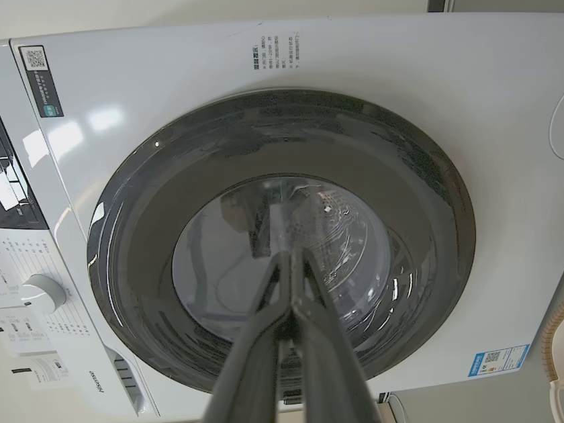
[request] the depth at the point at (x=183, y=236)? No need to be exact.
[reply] 40 centimetres from the camera.
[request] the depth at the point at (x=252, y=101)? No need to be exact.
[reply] 31 centimetres from the camera.
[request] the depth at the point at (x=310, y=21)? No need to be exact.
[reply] 32 centimetres from the camera.
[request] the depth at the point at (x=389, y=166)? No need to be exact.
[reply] 36 centimetres from the camera.
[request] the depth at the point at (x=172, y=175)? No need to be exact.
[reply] 35 centimetres from the camera.
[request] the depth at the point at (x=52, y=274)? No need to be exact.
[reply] 44 centimetres from the camera.
